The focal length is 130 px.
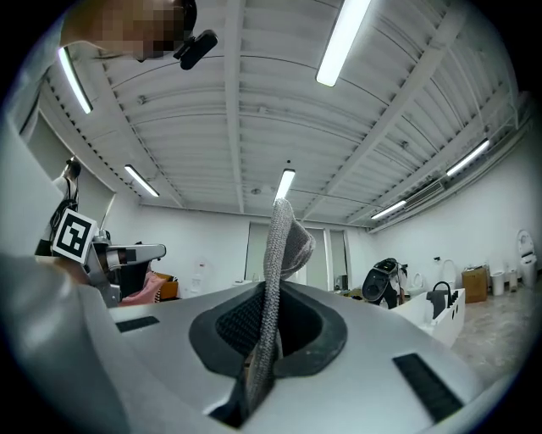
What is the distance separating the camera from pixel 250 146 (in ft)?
6.011

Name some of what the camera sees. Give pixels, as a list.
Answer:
- cloth (276, 270)

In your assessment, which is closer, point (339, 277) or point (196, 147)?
point (196, 147)

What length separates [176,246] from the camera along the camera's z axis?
3.154m

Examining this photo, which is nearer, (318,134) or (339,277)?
(318,134)

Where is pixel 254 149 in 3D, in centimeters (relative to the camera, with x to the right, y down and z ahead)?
(-28.2, -109.3, 189.3)

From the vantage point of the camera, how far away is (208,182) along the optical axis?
2710 mm

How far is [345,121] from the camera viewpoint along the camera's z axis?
4.330 feet

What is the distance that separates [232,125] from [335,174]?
1.998m

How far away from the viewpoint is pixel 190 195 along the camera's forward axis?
3.221 m

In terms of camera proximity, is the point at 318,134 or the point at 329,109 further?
the point at 318,134

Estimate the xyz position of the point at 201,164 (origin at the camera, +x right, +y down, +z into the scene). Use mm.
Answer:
(-1352, -1024, 2184)

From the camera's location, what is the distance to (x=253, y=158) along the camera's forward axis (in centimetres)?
206.3

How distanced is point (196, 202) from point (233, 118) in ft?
10.024

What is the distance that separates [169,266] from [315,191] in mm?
4372

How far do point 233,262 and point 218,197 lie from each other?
183.3 cm

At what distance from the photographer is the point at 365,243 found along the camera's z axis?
13.514ft

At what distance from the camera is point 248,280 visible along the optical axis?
3265 mm
